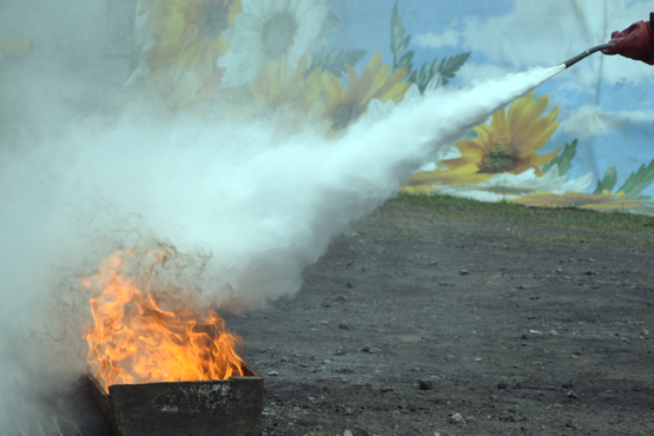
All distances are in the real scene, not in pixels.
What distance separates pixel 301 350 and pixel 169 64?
703 cm

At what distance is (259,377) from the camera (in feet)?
8.60

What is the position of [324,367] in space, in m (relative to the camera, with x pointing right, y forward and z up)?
(-0.01, 3.54, -0.56)

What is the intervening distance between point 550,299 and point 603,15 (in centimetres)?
438

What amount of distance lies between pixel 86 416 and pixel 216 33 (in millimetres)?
7679

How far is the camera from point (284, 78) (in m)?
9.72

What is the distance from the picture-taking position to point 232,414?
258cm

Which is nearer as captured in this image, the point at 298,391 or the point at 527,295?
the point at 298,391

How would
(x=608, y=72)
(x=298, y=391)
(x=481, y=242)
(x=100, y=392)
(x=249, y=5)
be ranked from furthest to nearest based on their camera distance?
(x=249, y=5) → (x=608, y=72) → (x=481, y=242) → (x=298, y=391) → (x=100, y=392)

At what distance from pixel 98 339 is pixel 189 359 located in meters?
0.27

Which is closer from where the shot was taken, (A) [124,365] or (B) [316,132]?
(A) [124,365]

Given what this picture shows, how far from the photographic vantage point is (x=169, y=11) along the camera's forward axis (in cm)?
1029

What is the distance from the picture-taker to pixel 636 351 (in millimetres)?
3779

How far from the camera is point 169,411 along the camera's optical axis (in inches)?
99.5

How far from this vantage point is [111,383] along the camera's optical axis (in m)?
2.73

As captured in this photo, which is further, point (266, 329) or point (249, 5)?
point (249, 5)

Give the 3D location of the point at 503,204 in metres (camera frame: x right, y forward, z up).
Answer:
(1.55, 8.05, 0.12)

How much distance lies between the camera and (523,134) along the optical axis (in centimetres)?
850

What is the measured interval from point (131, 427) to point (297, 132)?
5.36ft

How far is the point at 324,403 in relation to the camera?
3.09 meters

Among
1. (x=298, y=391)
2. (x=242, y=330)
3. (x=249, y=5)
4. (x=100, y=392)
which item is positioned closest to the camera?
(x=100, y=392)

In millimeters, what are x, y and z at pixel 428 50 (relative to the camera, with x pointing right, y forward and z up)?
(980, 8922, 1626)

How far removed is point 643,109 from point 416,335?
4770mm
